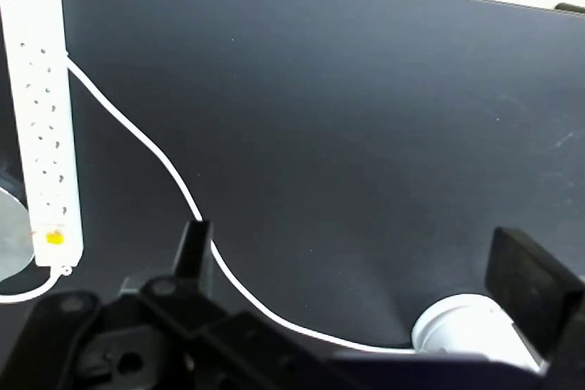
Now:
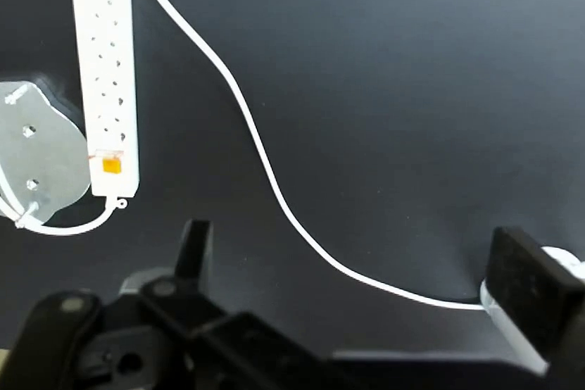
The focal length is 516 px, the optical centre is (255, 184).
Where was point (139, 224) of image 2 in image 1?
[85, 288]
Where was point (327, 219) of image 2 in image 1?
[265, 277]
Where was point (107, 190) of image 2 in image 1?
[50, 260]
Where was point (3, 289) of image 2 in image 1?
out of view
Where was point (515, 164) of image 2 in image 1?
[433, 221]
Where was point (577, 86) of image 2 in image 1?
[481, 152]
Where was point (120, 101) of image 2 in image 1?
[60, 177]
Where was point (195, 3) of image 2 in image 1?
[129, 87]
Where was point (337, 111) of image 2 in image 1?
[267, 179]
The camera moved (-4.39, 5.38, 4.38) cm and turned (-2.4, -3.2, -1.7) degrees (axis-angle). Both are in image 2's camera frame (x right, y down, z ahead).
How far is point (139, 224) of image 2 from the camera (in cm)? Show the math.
Match in image 1: (85, 288)
Lens distortion: small
With the camera's turn undone = (85, 288) rotated by (2.4, 3.2, 1.7) degrees = (115, 260)
Shift in y = 260 - 224 = 36 px
Pixels from centre = 260 - 184 = 76 px
Depth = (focal length × move down - pixels from centre × move ahead) / shift = (516 × 5.38 - 76 × 4.38) / 36 = (2776.08 - 332.88) / 36 = 2443.2 / 36 = 67.9 cm
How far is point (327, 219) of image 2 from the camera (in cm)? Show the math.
Match in image 1: (265, 277)
Lens distortion: small
With the camera's turn undone = (265, 277) rotated by (2.4, 3.2, 1.7) degrees = (291, 256)
Shift in y = 256 - 219 = 37 px
Pixels from centre = 256 - 184 = 72 px
Depth = (focal length × move down - pixels from centre × move ahead) / shift = (516 × 5.38 - 72 × 4.38) / 37 = (2776.08 - 315.36) / 37 = 2460.72 / 37 = 66.5 cm
